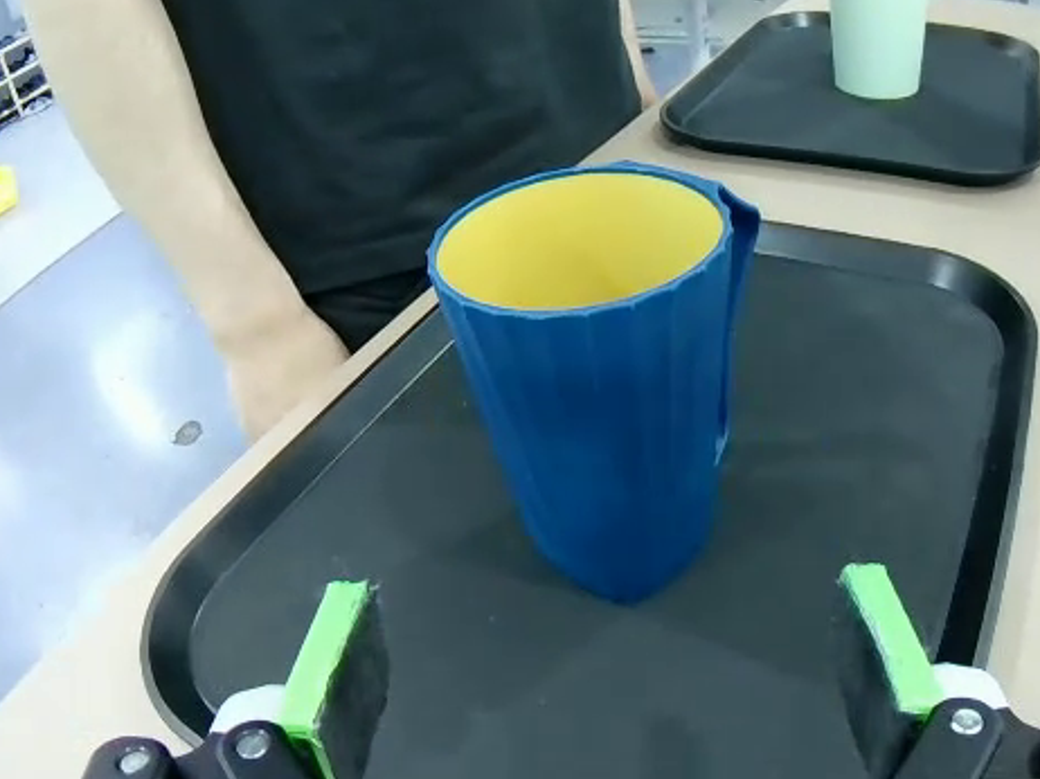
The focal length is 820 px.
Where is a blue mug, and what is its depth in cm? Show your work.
Location: (626, 433)
Opposite edges: (461, 359), (728, 398)
Size in the image = sqrt((728 - 461)^2 + (398 - 359)^2) = 270 px
Real size: about 7.5 cm
Distance from the camera = focal length * real size / size in the image = 820 * 7.5 / 270 = 22.8 cm
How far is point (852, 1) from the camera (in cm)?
53.5
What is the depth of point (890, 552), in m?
0.256
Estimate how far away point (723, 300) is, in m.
0.206
